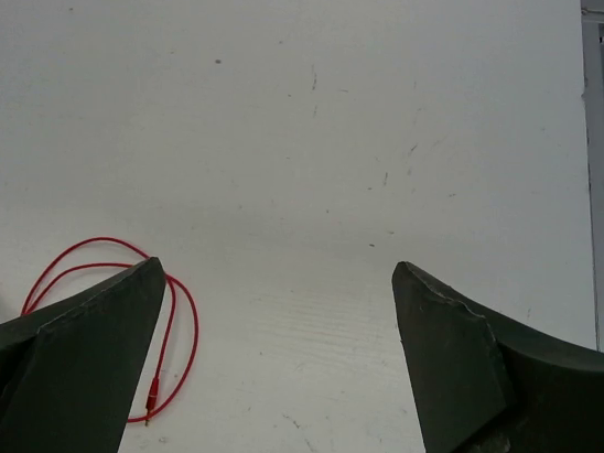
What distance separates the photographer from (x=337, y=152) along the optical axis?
0.425 m

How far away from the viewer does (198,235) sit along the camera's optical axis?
0.399 meters

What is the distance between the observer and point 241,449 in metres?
0.332

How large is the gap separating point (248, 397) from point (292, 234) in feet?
0.471

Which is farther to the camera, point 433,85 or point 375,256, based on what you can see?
point 433,85

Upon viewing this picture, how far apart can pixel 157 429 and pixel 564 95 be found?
49.4cm

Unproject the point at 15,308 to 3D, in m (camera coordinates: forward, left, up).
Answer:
(0.381, 0.257, -0.073)

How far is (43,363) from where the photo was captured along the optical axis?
0.082 metres

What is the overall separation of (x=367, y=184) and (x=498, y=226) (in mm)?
124

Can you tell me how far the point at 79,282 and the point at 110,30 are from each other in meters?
0.304

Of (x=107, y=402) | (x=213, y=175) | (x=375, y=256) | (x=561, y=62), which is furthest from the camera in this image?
(x=561, y=62)

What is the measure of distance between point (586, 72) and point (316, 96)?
29.4 cm

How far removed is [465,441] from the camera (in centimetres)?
9.3

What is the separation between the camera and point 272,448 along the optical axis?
331 millimetres

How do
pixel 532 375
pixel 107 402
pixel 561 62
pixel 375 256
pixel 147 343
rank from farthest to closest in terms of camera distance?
pixel 561 62 → pixel 375 256 → pixel 147 343 → pixel 107 402 → pixel 532 375

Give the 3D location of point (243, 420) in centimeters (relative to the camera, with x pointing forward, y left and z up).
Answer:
(33.9, 4.7, -15.3)

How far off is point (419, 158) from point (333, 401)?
236 mm

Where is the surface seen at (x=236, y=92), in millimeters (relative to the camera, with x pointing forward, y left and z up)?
(457, 70, 143)

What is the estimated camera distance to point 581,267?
0.374 m

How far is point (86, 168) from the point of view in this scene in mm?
431

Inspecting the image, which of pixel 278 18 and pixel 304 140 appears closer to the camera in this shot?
pixel 304 140

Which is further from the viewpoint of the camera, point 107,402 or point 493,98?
point 493,98

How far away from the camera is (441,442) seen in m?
0.105
